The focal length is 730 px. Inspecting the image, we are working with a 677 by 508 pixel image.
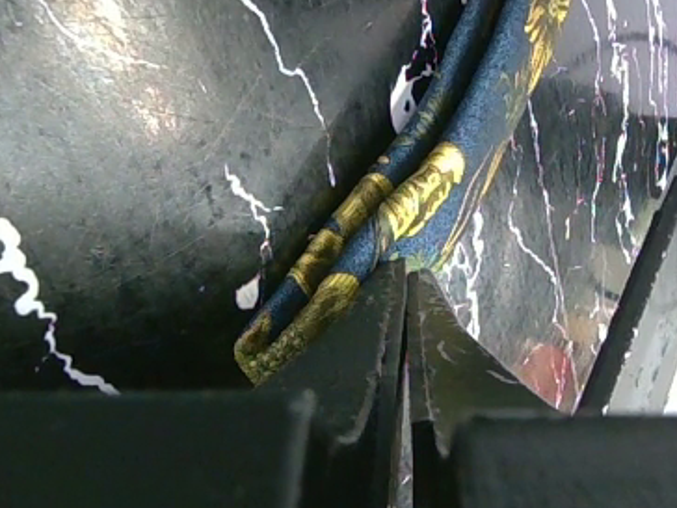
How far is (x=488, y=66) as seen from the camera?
158 mm

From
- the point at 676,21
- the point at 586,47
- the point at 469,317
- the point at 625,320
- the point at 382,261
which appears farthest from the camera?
the point at 625,320

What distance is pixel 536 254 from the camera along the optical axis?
23.7 centimetres

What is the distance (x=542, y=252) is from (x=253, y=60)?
0.498 feet

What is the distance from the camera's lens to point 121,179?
0.10 meters

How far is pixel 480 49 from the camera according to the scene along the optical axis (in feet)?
0.54

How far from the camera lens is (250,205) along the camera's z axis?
0.12 meters

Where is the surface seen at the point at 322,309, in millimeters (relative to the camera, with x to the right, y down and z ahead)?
(-2, 10, 129)

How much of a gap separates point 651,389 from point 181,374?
37.0cm

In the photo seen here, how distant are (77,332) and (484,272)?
12.8 centimetres

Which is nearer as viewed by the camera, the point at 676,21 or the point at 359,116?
the point at 359,116

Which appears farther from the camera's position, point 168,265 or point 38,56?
point 168,265

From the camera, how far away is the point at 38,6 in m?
0.09

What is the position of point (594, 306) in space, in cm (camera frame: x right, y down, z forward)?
(11.0, 2.2, 30.4)

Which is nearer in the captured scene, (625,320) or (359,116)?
(359,116)

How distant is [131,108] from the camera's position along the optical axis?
0.333 feet

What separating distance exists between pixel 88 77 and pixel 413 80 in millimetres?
80

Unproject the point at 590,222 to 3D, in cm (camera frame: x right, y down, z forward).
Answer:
(10.1, -1.3, 28.1)

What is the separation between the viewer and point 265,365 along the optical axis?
124 millimetres

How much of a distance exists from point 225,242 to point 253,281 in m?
0.01

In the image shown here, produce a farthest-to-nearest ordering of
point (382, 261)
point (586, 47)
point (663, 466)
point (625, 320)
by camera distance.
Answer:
point (625, 320) > point (586, 47) > point (382, 261) > point (663, 466)

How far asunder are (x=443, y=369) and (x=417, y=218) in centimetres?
5.8

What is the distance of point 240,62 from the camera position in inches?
4.54
